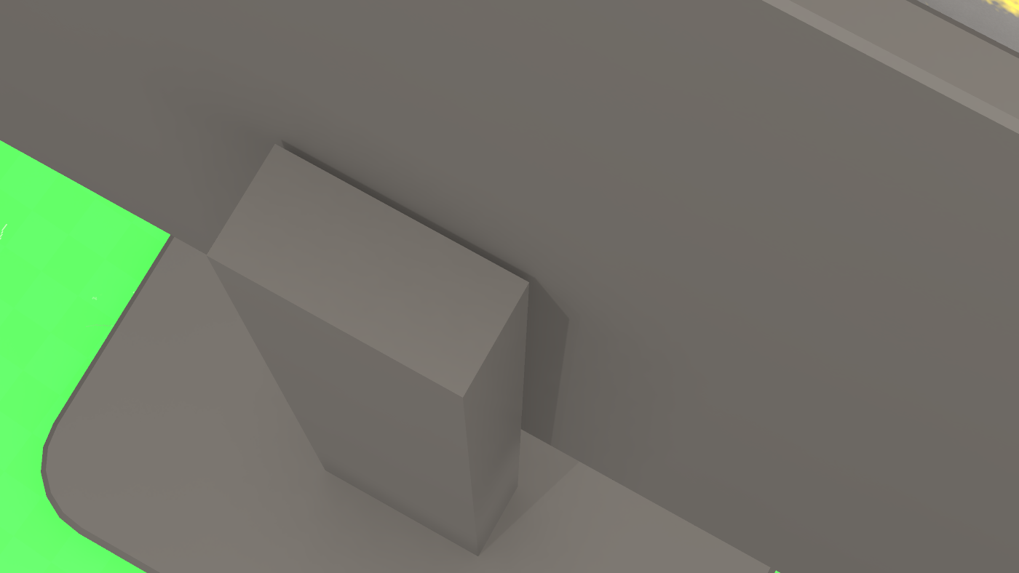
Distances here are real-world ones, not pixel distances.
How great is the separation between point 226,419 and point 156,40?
0.294 m

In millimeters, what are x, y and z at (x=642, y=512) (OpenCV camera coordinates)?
(41, 70, 648)

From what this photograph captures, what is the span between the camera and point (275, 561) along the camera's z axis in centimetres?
64.4

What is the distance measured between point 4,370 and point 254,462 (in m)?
0.089

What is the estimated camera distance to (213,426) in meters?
0.653

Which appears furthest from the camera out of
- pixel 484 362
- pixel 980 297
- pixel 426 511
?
pixel 426 511

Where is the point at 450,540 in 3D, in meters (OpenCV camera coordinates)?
(-0.018, 0.079, 0.644)

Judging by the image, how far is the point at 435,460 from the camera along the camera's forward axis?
0.485 meters

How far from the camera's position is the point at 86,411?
0.654m

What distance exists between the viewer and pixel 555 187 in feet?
1.067

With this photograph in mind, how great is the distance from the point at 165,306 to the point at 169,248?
0.063 ft

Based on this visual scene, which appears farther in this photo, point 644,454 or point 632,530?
point 632,530

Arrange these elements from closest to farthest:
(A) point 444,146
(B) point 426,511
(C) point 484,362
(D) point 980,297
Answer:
1. (D) point 980,297
2. (A) point 444,146
3. (C) point 484,362
4. (B) point 426,511

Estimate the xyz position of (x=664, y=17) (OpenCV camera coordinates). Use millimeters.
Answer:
(18, -31, 237)

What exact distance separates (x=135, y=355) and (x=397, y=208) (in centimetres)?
28.3

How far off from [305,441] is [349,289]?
272mm

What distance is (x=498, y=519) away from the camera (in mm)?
646

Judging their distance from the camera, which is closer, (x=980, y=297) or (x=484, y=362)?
(x=980, y=297)

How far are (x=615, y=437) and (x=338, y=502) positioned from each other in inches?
6.93

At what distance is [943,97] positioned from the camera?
21.7cm

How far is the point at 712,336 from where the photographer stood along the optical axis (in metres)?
0.358

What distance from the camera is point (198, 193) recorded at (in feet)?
1.605

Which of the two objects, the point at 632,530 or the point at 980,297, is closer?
the point at 980,297
